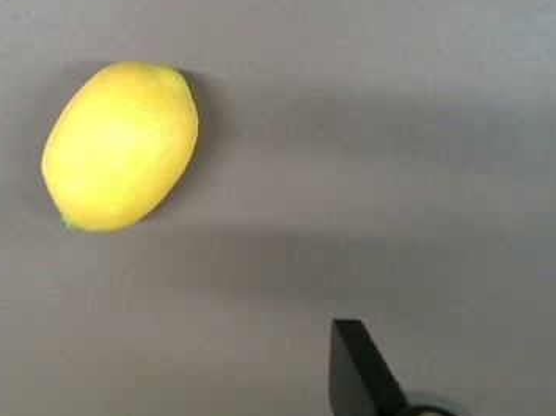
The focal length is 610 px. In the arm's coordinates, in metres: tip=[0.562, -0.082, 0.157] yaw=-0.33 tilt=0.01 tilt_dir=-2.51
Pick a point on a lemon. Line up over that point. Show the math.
Lemon: pixel (120, 143)
Going straight down, the gripper lands at: (173, 206)
Error right in the image ≈ -0.021 m
Error up in the image ≈ 0.042 m
Image right, in the arm's axes = (cos(yaw), sin(yaw)) = (cos(-0.33), sin(-0.33)) = (0.946, -0.324)
Image up, in the arm's axes = (-sin(yaw), cos(yaw)) = (0.324, 0.946)
Move = error right × image right + error up × image up = -0.021 × (0.946, -0.324) + 0.042 × (0.324, 0.946) = (-0.006, 0.047) m
Target = tip + move = (0.562, -0.082) + (-0.006, 0.047) = (0.556, -0.035) m
Length of the move = √((-0.006)² + 0.047²) = 0.047 m
Lined up before moving (within 0.02 m)? 0.047 ≥ 0.02, so no
